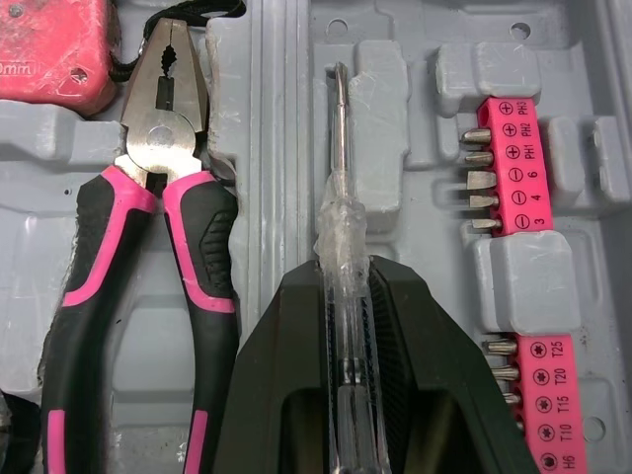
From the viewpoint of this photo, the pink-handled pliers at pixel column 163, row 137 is 12.6 cm away.
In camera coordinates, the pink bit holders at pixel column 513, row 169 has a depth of 12.3 cm.
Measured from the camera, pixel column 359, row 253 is 9.6 cm away.
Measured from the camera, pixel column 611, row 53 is 13.1 cm away.
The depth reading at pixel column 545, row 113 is 13.6 cm.
